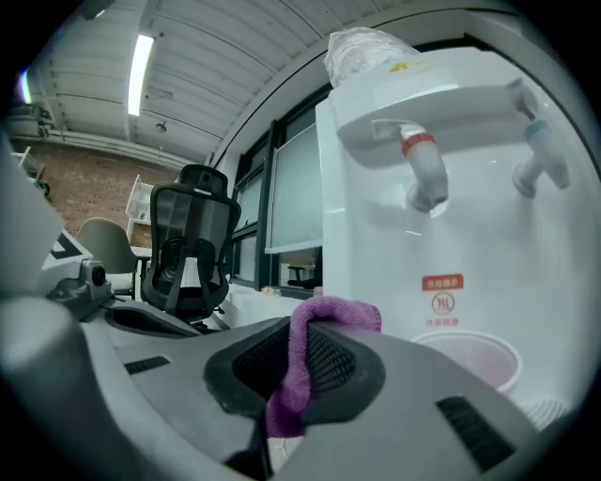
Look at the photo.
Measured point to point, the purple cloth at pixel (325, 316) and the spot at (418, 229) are 10.4cm apart.
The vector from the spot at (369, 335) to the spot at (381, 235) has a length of 8.6cm.
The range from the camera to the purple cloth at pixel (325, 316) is 9.5cm.
